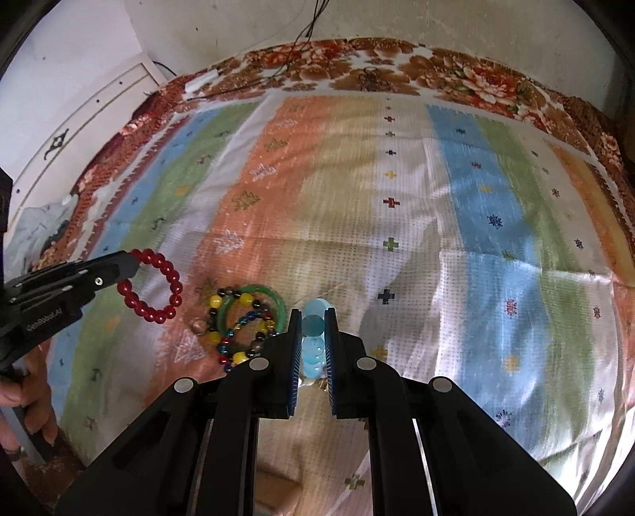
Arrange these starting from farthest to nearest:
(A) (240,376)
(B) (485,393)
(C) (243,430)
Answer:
(B) (485,393)
(A) (240,376)
(C) (243,430)

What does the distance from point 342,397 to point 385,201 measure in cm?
25.3

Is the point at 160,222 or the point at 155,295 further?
the point at 160,222

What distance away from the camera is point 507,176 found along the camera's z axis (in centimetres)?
28.8

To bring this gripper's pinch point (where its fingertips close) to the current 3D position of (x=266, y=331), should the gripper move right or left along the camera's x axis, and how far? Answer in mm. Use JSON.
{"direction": "left", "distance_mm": 48}

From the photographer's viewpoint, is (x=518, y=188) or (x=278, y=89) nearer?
(x=518, y=188)

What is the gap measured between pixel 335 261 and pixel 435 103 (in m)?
0.47

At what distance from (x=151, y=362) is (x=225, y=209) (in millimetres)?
223

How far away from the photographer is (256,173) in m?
0.35

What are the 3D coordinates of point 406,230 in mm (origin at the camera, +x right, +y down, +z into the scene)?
(99, -33, 255)

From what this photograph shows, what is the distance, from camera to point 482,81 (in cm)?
43.2

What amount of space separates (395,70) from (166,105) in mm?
794

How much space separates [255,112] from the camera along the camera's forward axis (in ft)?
1.53

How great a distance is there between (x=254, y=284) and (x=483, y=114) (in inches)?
24.02

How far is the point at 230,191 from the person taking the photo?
0.34 meters

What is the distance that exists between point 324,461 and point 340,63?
0.86 metres

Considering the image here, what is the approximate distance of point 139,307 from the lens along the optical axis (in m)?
0.15

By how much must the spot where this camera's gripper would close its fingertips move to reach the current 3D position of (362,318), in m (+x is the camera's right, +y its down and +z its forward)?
(0.041, 0.017, 0.088)

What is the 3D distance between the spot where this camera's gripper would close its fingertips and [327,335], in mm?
30

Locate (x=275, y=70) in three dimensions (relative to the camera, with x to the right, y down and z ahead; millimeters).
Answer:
(-131, -602, 594)

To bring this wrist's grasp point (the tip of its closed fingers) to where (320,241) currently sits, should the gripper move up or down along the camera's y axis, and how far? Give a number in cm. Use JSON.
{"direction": "up", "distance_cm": 5.6}

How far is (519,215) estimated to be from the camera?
246 millimetres

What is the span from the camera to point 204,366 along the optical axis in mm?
209

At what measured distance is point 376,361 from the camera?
0.08 meters

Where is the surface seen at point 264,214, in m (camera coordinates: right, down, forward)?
(-0.067, -0.058, 0.302)

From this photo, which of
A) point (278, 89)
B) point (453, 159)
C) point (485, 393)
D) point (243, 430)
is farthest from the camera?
point (278, 89)

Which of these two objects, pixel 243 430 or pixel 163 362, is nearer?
pixel 243 430
